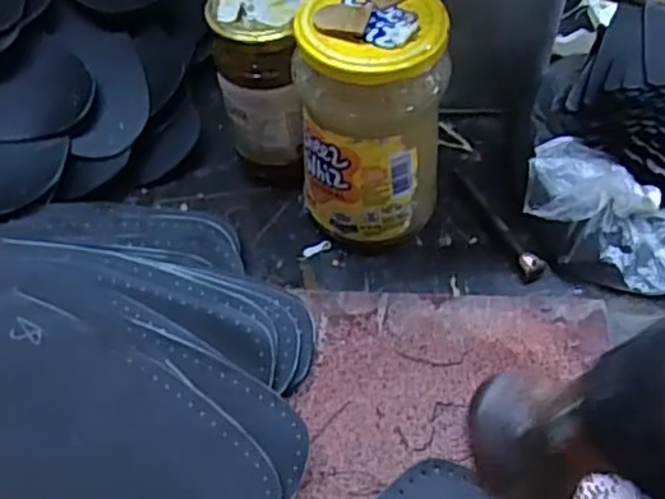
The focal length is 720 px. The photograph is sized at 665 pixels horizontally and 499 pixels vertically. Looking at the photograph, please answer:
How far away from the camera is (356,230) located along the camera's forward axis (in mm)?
416

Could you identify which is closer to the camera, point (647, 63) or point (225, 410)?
point (225, 410)

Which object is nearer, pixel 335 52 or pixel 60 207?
pixel 335 52

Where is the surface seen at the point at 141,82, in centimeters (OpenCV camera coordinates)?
(-12.3, -10.8, 48.0)

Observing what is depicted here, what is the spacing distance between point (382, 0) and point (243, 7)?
0.255 feet

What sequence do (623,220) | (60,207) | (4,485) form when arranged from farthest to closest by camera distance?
(60,207) → (623,220) → (4,485)

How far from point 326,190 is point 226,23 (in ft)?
0.329

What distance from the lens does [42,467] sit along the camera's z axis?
0.313 metres

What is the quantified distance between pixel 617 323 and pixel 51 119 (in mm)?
359

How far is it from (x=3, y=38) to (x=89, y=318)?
22.7 centimetres

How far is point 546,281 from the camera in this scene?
0.411 metres

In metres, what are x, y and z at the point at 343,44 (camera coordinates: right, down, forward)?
(0.006, -0.094, 0.336)

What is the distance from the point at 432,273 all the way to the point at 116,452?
0.650 ft

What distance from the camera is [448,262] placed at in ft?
1.390

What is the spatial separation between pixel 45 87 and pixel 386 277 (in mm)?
249

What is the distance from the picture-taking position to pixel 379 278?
16.40 inches

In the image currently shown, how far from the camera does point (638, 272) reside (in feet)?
1.272

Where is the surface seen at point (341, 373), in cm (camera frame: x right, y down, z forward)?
(0.5, 6.2, 36.0)

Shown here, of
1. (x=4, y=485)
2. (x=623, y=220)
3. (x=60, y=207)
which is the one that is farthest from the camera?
(x=60, y=207)

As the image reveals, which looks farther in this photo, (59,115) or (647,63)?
(59,115)

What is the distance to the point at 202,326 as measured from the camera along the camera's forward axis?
1.136 feet

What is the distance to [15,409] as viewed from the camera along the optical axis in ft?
1.046

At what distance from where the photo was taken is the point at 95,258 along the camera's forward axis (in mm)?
366
